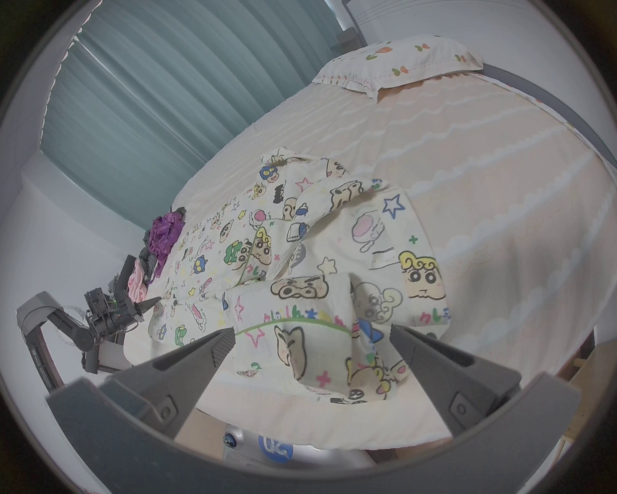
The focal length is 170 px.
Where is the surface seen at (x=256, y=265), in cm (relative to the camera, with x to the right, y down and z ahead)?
(-6.8, 2.3, 21.2)

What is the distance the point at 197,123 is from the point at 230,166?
3.546 feet

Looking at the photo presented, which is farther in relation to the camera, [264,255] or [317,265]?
[264,255]

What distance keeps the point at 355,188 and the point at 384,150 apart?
0.109m

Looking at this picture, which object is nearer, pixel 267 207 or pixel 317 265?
pixel 317 265

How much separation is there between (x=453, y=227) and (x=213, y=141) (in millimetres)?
1754

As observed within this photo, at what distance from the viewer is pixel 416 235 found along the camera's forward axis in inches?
5.23

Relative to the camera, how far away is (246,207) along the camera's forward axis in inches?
13.06

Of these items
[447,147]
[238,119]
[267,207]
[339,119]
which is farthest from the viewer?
[238,119]

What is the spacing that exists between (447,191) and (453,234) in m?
0.052

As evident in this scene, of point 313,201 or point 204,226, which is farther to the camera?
point 204,226

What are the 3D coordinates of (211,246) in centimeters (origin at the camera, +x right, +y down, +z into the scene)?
(-21.7, -0.3, 34.2)

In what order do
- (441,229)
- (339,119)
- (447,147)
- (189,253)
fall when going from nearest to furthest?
1. (441,229)
2. (447,147)
3. (339,119)
4. (189,253)

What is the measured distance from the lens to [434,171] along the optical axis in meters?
0.154

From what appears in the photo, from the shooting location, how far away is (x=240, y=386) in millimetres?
153

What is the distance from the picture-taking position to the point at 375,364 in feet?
0.297

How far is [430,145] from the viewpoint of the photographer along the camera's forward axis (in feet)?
0.562

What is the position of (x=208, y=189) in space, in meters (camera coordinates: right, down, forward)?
(-0.422, -0.243, 0.616)

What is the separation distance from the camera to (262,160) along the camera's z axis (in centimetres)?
32.3

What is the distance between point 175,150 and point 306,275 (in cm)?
185.5

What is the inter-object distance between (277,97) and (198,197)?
110.1 cm

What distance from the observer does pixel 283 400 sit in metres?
0.127

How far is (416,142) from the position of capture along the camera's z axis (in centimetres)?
18.4
